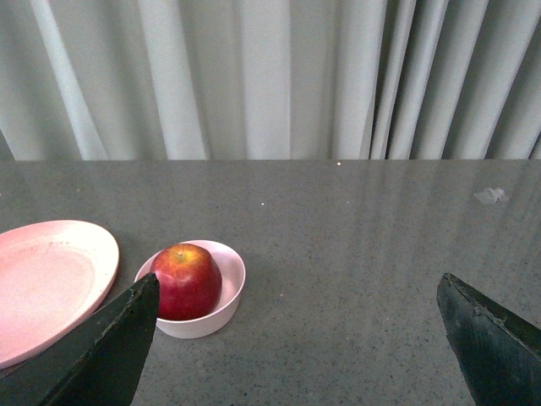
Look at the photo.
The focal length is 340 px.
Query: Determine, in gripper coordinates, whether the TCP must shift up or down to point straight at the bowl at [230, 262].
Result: Move the gripper down.
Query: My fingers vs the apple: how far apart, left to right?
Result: Roughly 9.2 cm left.
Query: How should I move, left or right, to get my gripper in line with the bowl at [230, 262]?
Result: Confirmed: left.
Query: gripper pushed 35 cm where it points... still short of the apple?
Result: No
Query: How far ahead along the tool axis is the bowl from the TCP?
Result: The bowl: 23.7 cm.
